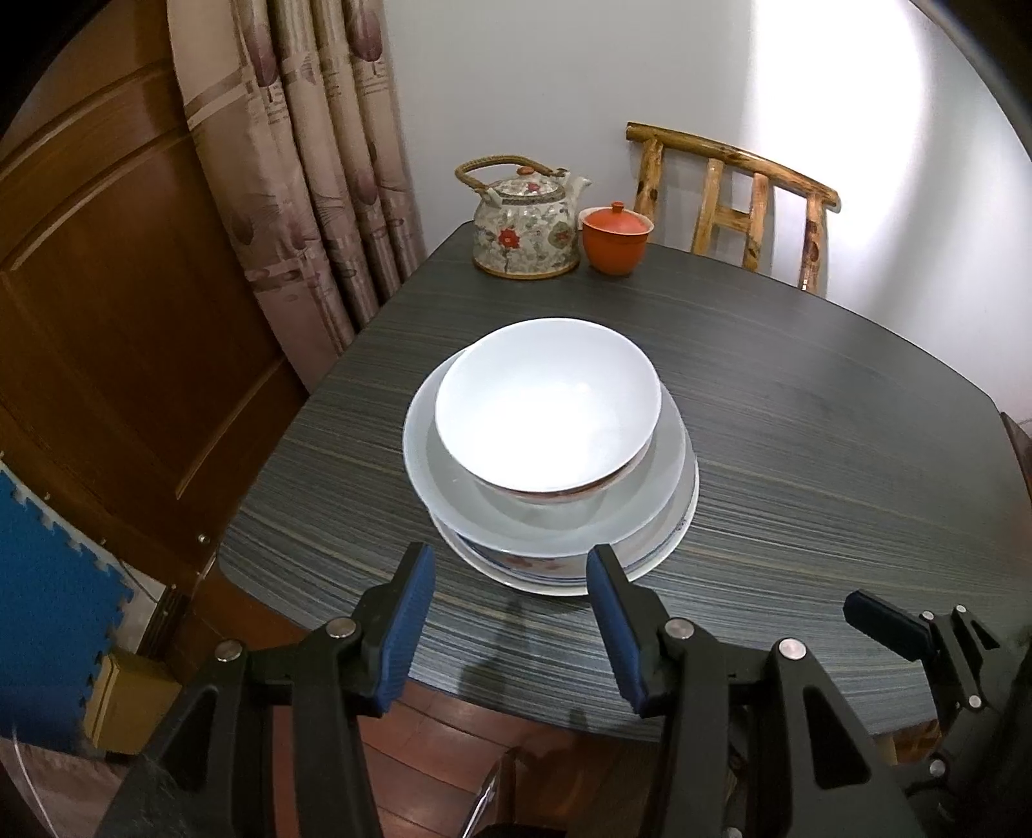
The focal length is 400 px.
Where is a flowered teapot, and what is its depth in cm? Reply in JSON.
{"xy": [524, 219], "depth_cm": 38.5}
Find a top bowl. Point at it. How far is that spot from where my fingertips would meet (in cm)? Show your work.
Where the fingertips would meet: pixel (508, 548), depth ≈ 13.1 cm
Top bowl: pixel (549, 403), depth ≈ 19.9 cm
Forward = object depth - fingertip depth = 19.9 - 13.1 = 6.8 cm
Right of the fingertips ≈ 2.1 cm
Down from the fingertips ≈ -5.6 cm
Straight-line distance = √(forward² + right² + down²) = √(6.8² + 2.1² + (-5.6)²) = 9.1 cm
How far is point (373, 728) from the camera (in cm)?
58.3
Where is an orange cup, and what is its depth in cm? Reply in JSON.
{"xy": [614, 234], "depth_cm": 38.2}
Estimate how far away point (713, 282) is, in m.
0.449
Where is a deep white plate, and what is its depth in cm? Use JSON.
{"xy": [482, 513], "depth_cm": 19.1}
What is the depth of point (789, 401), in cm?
32.3
